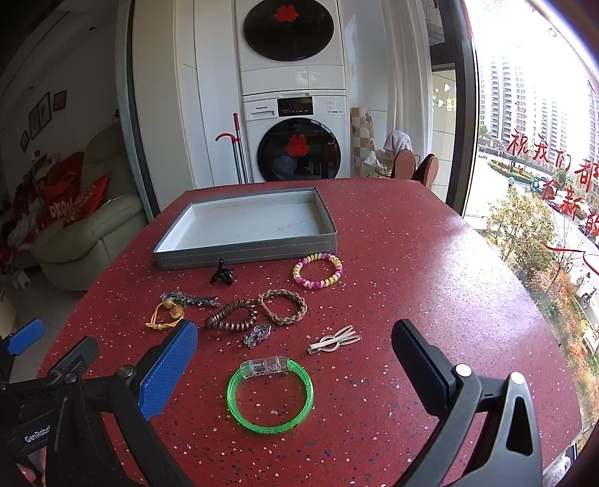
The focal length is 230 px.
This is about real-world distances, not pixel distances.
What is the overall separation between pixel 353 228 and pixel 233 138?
3.042 feet

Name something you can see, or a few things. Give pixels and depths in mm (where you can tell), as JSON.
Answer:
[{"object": "green bangle", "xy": [270, 395]}, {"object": "brown coil band", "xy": [232, 315]}, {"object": "clear clasp", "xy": [266, 365]}, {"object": "pale hair clip", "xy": [334, 341], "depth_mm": 221}, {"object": "grey tray", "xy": [245, 254], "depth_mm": 338}, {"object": "red worktop", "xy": [412, 262], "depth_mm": 317}]

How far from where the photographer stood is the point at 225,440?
0.465 ft

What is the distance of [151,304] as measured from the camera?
11.13 inches

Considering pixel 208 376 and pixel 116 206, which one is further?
pixel 116 206

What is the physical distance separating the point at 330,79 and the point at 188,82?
2.576 ft

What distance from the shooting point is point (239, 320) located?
25.5cm

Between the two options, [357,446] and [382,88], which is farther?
[382,88]

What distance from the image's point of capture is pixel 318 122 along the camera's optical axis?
1.162 meters

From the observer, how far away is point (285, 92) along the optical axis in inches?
41.69

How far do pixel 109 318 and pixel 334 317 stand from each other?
329 mm

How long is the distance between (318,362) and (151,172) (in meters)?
1.283

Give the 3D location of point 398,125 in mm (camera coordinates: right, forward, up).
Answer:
(600, 1057, 740)

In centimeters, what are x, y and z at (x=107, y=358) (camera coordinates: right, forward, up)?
(-23.8, 20.1, -13.1)

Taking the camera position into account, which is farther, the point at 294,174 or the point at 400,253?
the point at 294,174

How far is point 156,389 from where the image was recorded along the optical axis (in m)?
0.063

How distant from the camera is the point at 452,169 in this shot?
35.01 inches

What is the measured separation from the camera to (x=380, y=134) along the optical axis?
1.289m
